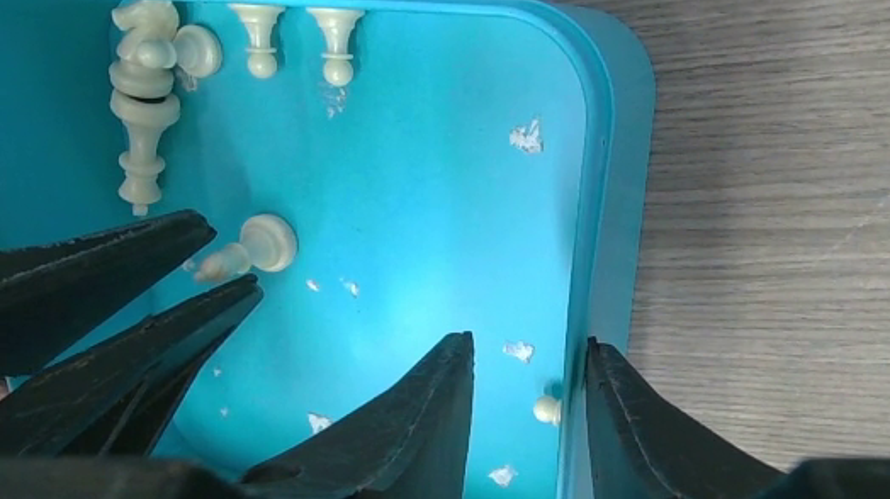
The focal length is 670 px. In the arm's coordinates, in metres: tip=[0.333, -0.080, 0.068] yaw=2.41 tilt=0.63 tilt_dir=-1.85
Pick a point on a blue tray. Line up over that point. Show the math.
Blue tray: at (437, 228)
Where the gripper would land: (584, 280)
Offset right in the picture: about -0.046 m
Offset up in the picture: about 0.012 m
Picture right, in the arm's axes = (cos(yaw), sin(yaw)) = (cos(2.41), sin(2.41)) = (-0.744, 0.668)
Picture up, in the arm's axes = (-sin(yaw), cos(yaw)) = (-0.668, -0.744)
Move = offset right * picture right + offset up * picture up = -0.046 * (-0.744, 0.668) + 0.012 * (-0.668, -0.744) = (0.026, -0.040) m
New position = tip + move = (0.333, -0.080) + (0.026, -0.040) = (0.359, -0.120) m
Length of the move = sqrt(0.026^2 + (-0.040)^2) = 0.048 m
Lined up already (within 0.02 m)? 0.048 >= 0.02, so no
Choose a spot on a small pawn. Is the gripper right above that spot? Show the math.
Small pawn: at (267, 246)
Where the gripper would land: (584, 280)
Offset right in the picture: about -0.106 m
Offset up in the picture: about 0.003 m
Picture right, in the arm's axes = (cos(yaw), sin(yaw)) = (cos(2.41), sin(2.41)) = (-0.744, 0.668)
Picture up, in the arm's axes = (-sin(yaw), cos(yaw)) = (-0.668, -0.744)
Move = offset right * picture right + offset up * picture up = -0.106 * (-0.744, 0.668) + 0.003 * (-0.668, -0.744) = (0.077, -0.073) m
New position = tip + move = (0.333, -0.080) + (0.077, -0.073) = (0.410, -0.153) m
Length of the move = sqrt(0.077^2 + (-0.073)^2) = 0.106 m
Lined up (within 0.02 m)? 0.106 >= 0.02, so no
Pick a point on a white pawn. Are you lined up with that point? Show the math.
White pawn: at (335, 21)
Where the gripper would land: (584, 280)
Offset right in the picture: about -0.069 m
Offset up in the picture: about 0.072 m
Picture right, in the arm's axes = (cos(yaw), sin(yaw)) = (cos(2.41), sin(2.41)) = (-0.744, 0.668)
Picture up, in the arm's axes = (-sin(yaw), cos(yaw)) = (-0.668, -0.744)
Move = offset right * picture right + offset up * picture up = -0.069 * (-0.744, 0.668) + 0.072 * (-0.668, -0.744) = (0.003, -0.100) m
New position = tip + move = (0.333, -0.080) + (0.003, -0.100) = (0.336, -0.180) m
Length of the move = sqrt(0.003^2 + (-0.100)^2) = 0.100 m
Lined up (within 0.02 m)? 0.100 >= 0.02, so no
